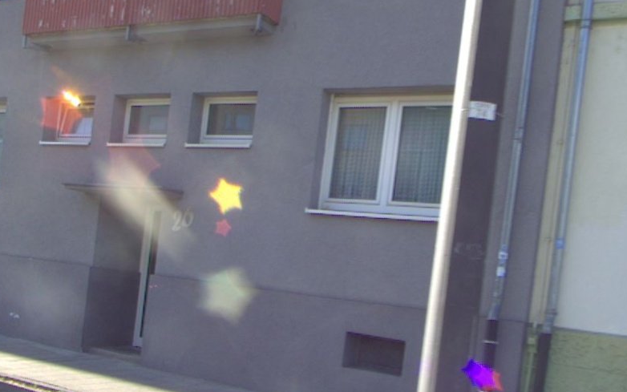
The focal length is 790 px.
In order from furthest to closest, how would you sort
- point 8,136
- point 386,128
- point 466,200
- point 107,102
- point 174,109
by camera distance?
1. point 8,136
2. point 107,102
3. point 174,109
4. point 386,128
5. point 466,200

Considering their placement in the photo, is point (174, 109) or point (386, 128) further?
point (174, 109)

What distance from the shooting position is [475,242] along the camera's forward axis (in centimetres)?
581

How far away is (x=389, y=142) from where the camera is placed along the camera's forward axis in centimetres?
980

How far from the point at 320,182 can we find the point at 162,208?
255 cm

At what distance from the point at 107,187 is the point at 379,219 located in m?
4.62

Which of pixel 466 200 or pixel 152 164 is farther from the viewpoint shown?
pixel 152 164

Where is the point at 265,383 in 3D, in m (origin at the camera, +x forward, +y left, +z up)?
(9.82, 0.60, -2.28)

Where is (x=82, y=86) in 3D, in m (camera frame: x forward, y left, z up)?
(12.49, 3.55, 1.59)

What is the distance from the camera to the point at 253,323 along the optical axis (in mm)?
10046

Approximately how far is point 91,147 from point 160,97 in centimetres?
142

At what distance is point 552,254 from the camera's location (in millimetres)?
8380

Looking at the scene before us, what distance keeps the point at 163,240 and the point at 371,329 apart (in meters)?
3.55

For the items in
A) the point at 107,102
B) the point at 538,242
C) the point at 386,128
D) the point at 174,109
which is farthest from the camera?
the point at 107,102

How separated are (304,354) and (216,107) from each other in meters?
3.78

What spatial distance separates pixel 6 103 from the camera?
13430 millimetres

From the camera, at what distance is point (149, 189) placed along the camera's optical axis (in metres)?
10.8

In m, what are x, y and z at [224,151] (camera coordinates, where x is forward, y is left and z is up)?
(10.81, 1.19, 0.56)

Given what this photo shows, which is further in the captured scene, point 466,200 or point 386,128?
point 386,128

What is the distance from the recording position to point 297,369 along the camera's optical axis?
9.60 m

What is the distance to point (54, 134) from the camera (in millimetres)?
13022

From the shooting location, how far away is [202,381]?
10.3 meters

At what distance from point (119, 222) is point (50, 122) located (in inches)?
81.6
